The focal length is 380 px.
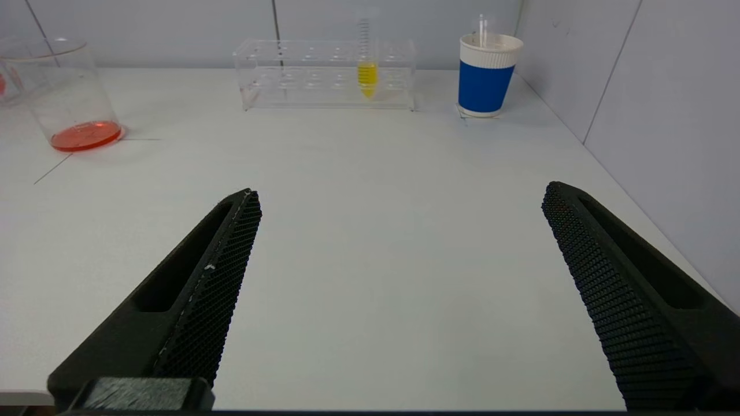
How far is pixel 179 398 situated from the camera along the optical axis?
0.059 metres

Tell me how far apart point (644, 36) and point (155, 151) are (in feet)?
1.697

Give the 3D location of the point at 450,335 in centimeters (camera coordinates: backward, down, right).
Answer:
(-24.4, 8.0, 5.0)

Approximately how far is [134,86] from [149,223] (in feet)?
1.246

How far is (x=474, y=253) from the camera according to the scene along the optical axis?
0.303 meters

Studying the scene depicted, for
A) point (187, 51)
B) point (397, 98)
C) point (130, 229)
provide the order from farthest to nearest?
point (187, 51) → point (397, 98) → point (130, 229)

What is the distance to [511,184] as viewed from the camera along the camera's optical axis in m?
0.382

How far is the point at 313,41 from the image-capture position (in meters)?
0.642

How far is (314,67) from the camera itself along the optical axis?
651 millimetres

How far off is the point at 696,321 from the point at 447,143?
392 millimetres

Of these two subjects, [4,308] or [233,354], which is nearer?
[233,354]

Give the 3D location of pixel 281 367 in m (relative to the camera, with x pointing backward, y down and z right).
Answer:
(-0.225, 0.093, -0.055)

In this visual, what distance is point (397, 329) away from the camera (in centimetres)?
24.7

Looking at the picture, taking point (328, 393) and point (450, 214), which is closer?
point (328, 393)

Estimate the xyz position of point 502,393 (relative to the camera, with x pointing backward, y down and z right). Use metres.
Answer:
(-0.214, 0.103, 0.074)

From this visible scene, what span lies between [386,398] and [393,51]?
585mm

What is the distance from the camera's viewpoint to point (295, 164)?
40.7 centimetres

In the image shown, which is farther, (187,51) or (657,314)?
(187,51)

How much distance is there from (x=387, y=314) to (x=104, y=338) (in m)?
0.202

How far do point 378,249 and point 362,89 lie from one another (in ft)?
0.945

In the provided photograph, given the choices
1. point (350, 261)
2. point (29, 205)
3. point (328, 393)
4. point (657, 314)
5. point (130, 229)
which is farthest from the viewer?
point (29, 205)

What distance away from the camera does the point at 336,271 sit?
287mm

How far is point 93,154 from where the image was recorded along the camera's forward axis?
42.2 centimetres
